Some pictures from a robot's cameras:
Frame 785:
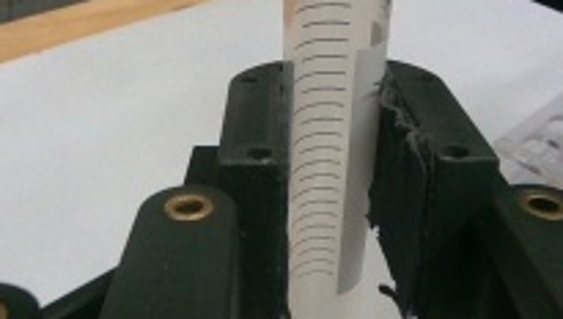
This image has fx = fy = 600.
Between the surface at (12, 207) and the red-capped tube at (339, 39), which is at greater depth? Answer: the surface at (12, 207)
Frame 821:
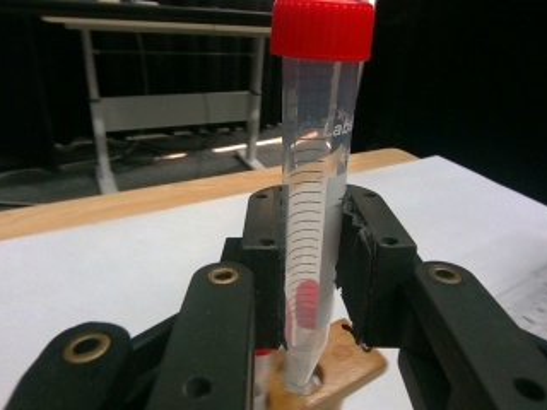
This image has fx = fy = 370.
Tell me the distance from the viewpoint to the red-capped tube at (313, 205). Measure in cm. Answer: 8.2 centimeters
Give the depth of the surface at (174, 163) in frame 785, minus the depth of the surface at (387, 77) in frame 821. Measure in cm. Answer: -110.4 centimeters
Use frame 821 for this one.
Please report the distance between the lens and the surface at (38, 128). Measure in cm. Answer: 145.4 centimeters
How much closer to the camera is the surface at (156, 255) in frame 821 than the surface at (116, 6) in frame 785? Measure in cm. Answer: 16.0 centimeters
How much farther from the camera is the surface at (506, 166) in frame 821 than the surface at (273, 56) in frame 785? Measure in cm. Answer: 65.5 centimeters
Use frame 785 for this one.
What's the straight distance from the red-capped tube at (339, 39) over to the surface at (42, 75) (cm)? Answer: 37.3 centimeters
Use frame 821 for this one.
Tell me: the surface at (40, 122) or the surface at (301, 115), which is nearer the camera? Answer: the surface at (301, 115)
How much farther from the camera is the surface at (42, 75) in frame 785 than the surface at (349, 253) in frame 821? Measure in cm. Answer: 32.3 centimeters
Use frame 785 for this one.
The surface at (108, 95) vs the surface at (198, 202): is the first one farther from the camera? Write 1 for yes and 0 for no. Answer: 1
